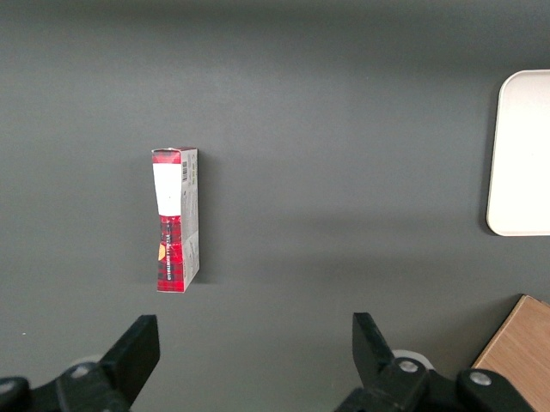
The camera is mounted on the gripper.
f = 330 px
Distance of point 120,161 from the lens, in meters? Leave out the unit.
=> 0.518
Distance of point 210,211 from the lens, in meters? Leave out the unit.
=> 0.538
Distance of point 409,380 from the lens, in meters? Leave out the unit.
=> 0.090
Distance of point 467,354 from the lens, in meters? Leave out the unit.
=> 0.600
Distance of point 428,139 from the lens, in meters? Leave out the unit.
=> 0.522
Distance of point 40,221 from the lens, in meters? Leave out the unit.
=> 0.531
